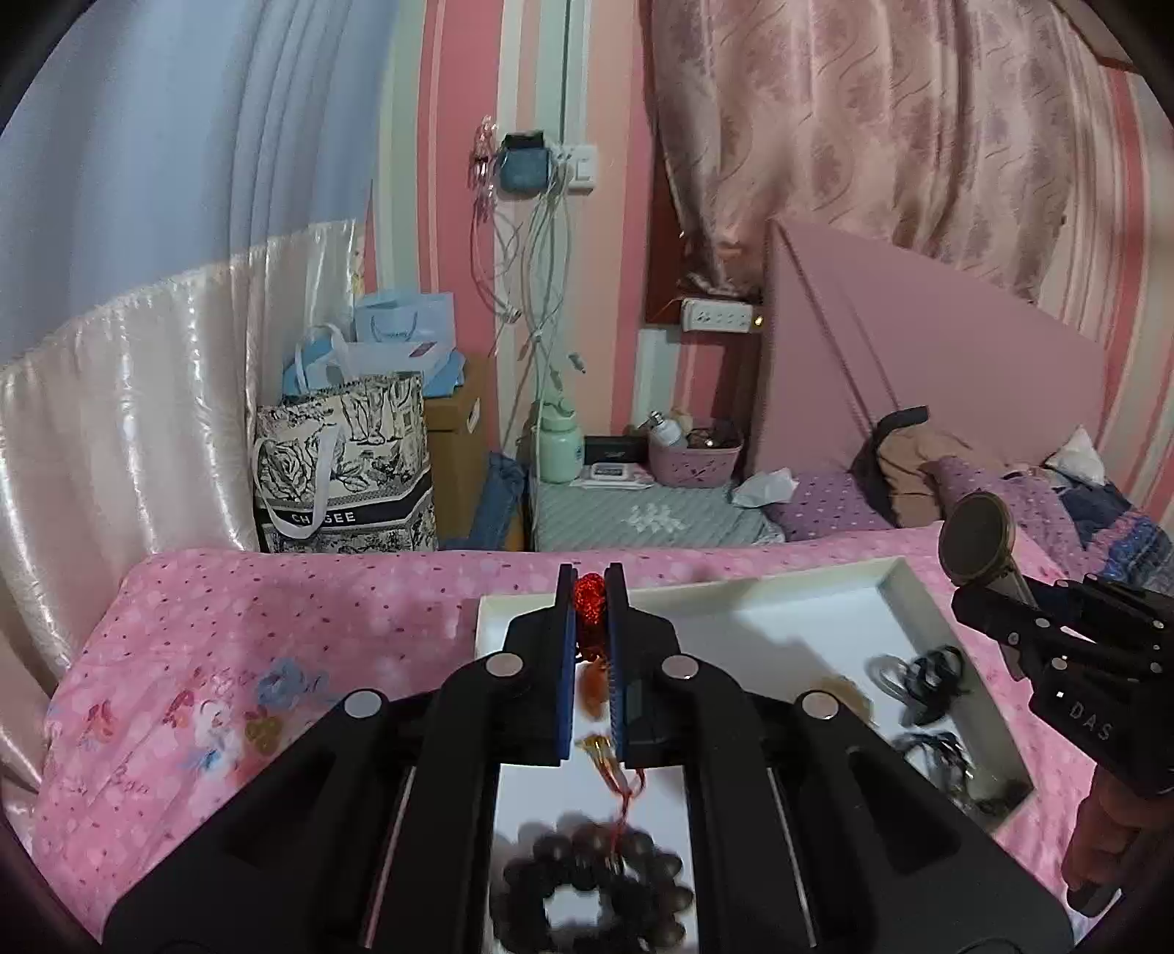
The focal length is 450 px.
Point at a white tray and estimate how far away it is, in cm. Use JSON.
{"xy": [789, 630], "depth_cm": 28.3}
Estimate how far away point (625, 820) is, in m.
0.178
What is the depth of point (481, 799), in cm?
4.5
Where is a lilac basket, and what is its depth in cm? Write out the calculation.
Position in the image: (674, 465)
Edges: (649, 465), (736, 460)
Size in pixels = √((736 − 649)² + (465 − 460)²) = 87 px
Real size ≈ 18.6 cm
Distance = focal length × real size ÷ size in pixels = 450 × 18.6 ÷ 87 = 96.2 cm
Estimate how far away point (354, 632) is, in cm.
25.7
